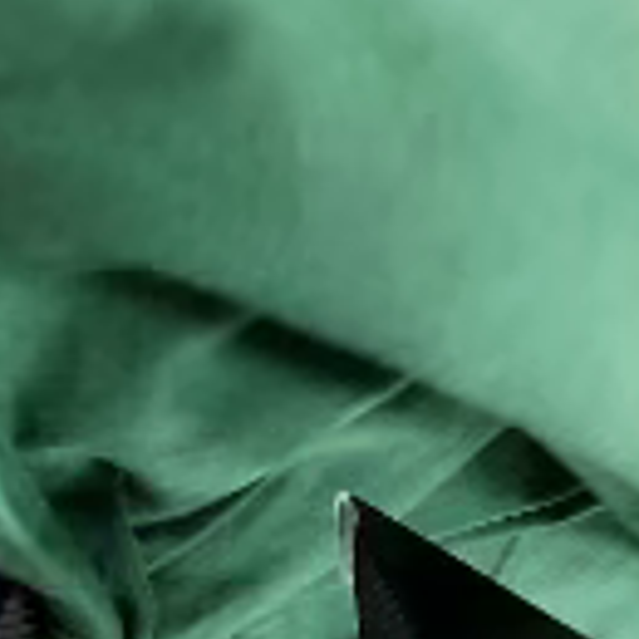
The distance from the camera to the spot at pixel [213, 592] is 6.8 in.
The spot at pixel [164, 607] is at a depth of 6.7 in.
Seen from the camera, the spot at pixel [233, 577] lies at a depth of 6.9 in.
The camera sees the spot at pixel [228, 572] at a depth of 6.9 in.
